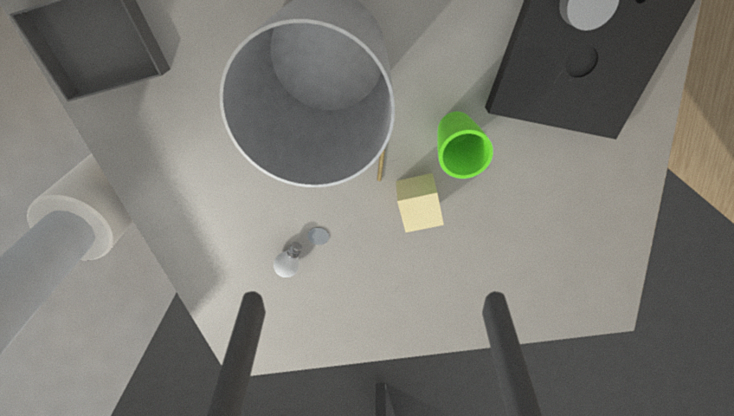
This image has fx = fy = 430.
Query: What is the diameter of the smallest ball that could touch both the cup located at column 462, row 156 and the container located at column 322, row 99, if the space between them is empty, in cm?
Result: 6.3
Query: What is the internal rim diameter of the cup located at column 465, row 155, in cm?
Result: 4.0
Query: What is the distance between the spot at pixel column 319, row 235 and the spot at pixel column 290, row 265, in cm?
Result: 4.8
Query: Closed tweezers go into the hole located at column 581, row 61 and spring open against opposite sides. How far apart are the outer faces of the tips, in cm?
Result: 2.7
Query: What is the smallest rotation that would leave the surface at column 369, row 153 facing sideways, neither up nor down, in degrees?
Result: 0
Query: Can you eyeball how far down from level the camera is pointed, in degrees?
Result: 56
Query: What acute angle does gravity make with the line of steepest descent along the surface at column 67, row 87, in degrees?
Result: 1
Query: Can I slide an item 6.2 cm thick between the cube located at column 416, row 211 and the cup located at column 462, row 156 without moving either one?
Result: no
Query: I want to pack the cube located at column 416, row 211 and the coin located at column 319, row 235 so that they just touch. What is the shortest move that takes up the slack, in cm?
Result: 9.0
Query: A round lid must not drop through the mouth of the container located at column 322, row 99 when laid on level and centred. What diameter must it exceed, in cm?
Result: 10.5
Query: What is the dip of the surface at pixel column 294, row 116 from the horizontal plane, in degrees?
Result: 89
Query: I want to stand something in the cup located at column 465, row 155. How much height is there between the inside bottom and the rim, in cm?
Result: 5.6
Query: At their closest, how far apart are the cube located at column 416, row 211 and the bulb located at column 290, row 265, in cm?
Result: 12.1
